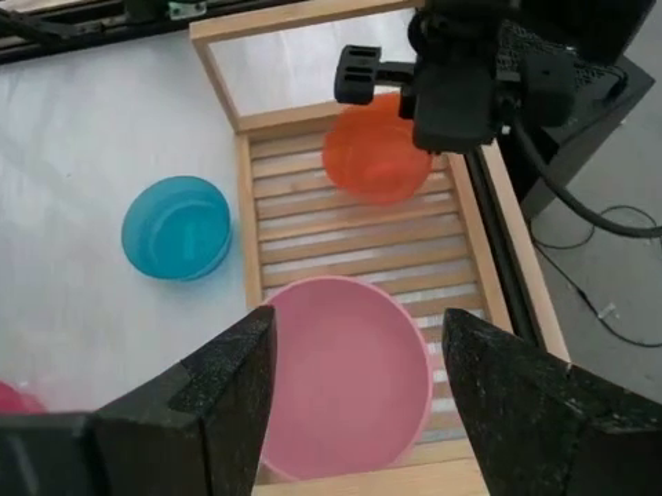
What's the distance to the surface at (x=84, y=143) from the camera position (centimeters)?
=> 58.4 cm.
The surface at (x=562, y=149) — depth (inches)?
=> 33.9 in.
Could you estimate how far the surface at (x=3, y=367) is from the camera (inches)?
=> 18.8 in.
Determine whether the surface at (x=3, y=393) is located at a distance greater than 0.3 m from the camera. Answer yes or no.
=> Yes.
